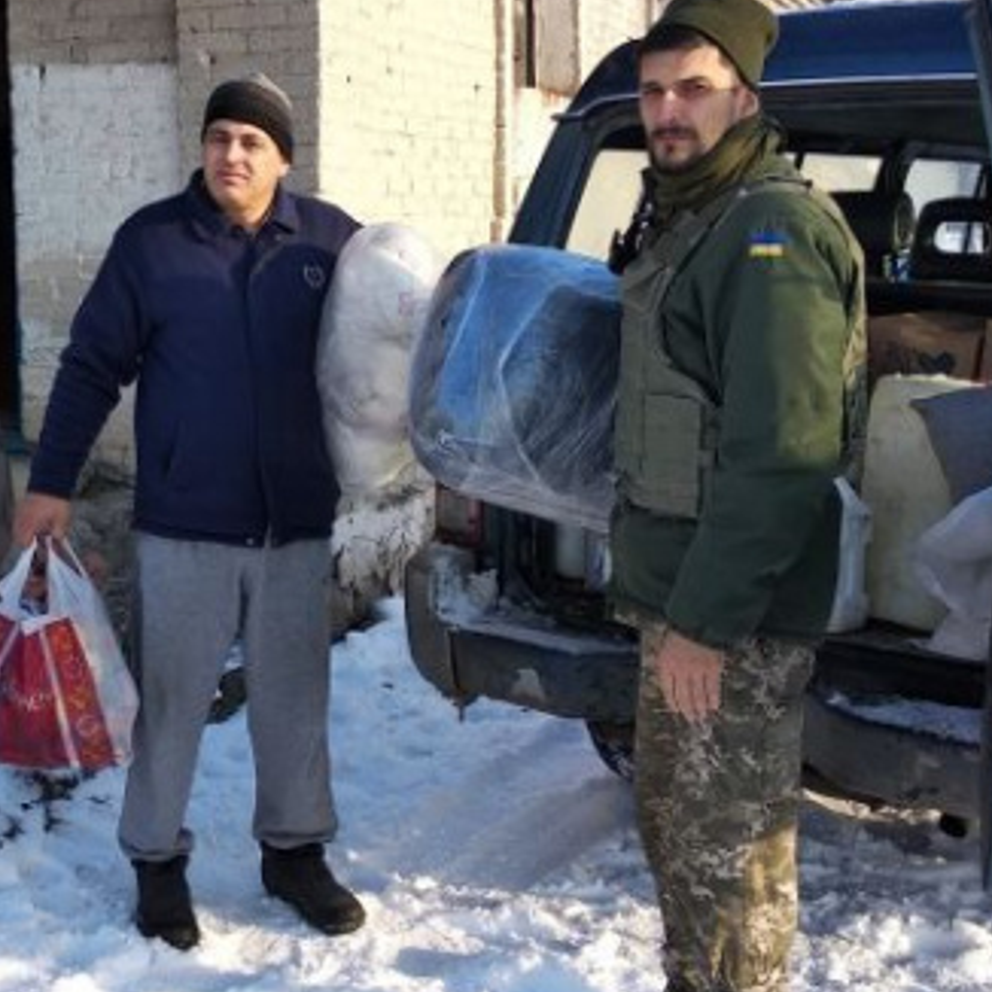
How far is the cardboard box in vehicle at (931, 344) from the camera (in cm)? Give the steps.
Edge pixels: (867, 342), (980, 341)
Real span: about 25.3 cm
Apparent span = sqrt((980 - 867)^2 + (342 - 341)^2) = 113 px
Focal length: about 1600 px
Distance = focal length * real span / apparent span = 1600 * 25.3 / 113 = 358.2 cm
